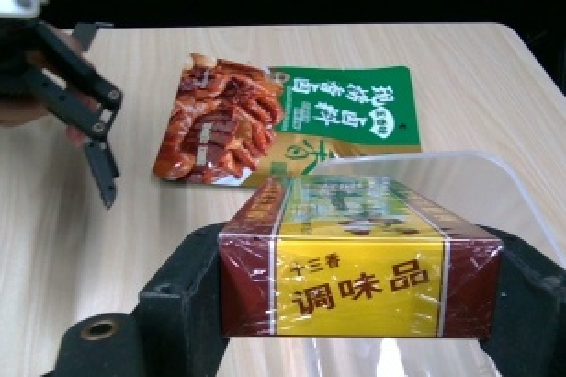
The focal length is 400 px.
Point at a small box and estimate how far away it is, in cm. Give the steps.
Position in the image: (355, 262)
Edge pixels: (221, 255), (498, 257)
Span in the image = √((498 − 221)² + (257 − 255)²) = 277 px
Actual span ≈ 5.6 cm
Depth = focal length × actual span ÷ span in the image = 400 × 5.6 ÷ 277 = 8.1 cm
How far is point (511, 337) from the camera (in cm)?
7.8
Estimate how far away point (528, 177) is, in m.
0.376
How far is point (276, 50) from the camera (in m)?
0.436
